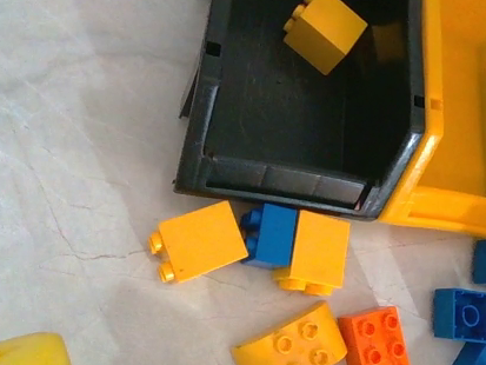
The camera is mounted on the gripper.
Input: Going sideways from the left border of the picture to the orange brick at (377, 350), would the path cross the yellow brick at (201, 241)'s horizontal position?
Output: yes
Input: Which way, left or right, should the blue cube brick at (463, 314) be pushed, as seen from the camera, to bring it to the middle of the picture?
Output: left
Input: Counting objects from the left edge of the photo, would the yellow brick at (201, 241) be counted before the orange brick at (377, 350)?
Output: yes
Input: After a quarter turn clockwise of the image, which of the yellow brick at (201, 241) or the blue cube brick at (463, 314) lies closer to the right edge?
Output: the yellow brick
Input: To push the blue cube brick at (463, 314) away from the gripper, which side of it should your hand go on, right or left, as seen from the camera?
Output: left
